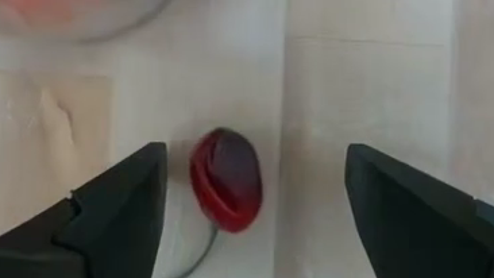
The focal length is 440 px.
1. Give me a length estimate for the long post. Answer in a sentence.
No long post in view, so I can't say.
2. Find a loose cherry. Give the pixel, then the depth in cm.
x=227, y=180, 9.8 cm
